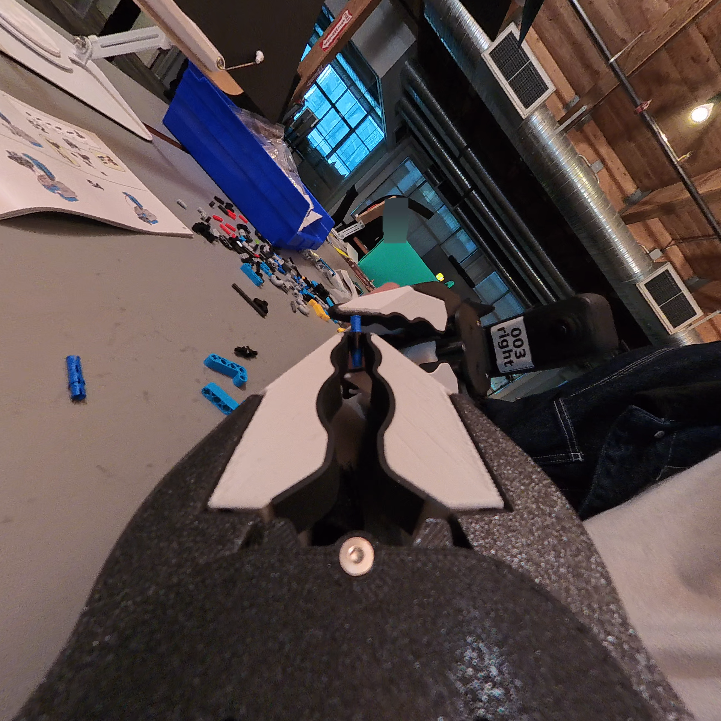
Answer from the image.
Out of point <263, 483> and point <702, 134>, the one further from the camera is point <702, 134>.
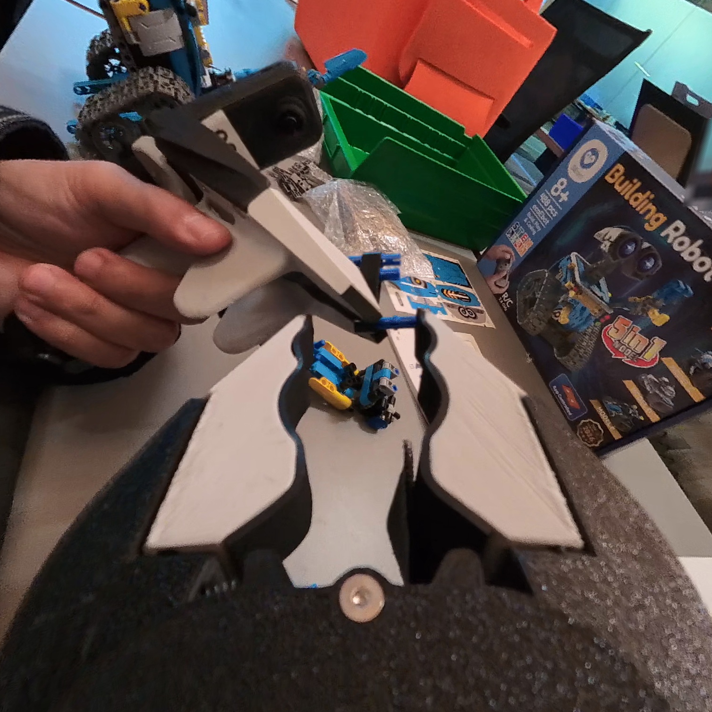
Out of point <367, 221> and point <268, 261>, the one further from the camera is point <367, 221>.
